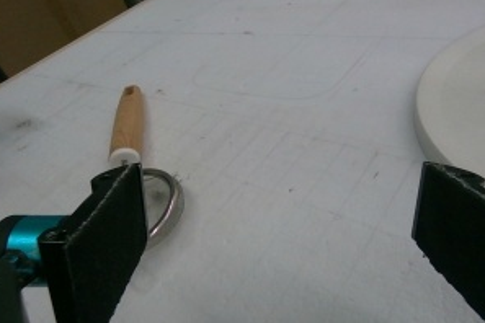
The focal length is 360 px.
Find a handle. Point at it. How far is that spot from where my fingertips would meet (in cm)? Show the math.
Where the fingertips would meet: pixel (271, 189), depth ~ 11.2 cm
Handle: pixel (129, 121), depth ~ 27.1 cm
Ahead = object depth - fingertip depth = 27.1 - 11.2 = 15.9 cm
Right of the fingertips ~ -9.5 cm
Down from the fingertips ~ -4.3 cm
Straight-line distance = sqrt(ahead**2 + right**2 + down**2) = sqrt(15.9**2 + (-9.5)**2 + (-4.3)**2) = 19.0 cm
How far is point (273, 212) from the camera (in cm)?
18.3
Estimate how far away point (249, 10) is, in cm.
43.3
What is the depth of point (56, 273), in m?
0.065
